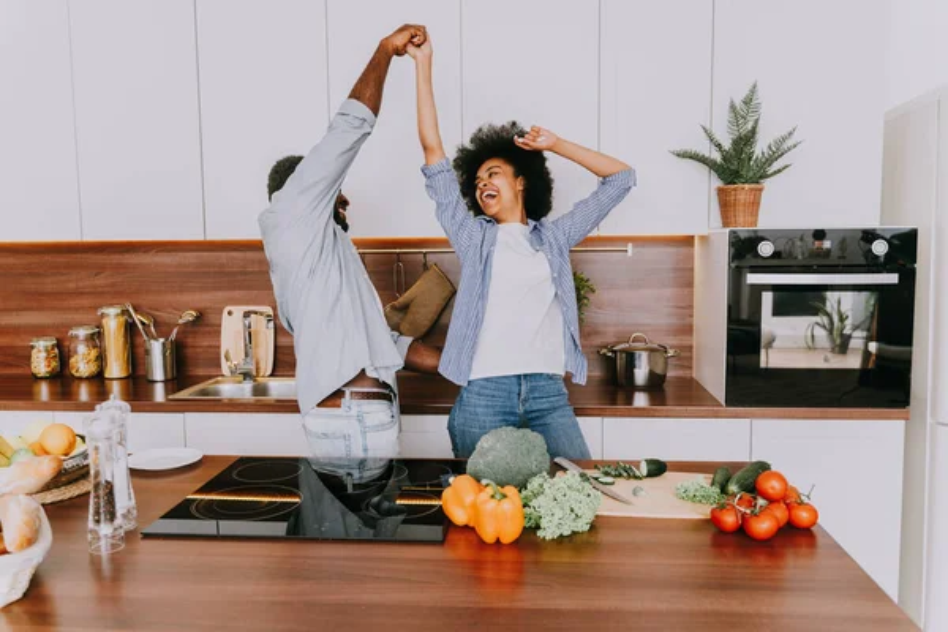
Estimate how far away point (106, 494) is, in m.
1.256
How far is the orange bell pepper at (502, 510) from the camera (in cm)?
123.1
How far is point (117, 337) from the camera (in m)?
3.176
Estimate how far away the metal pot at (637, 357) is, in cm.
279.1
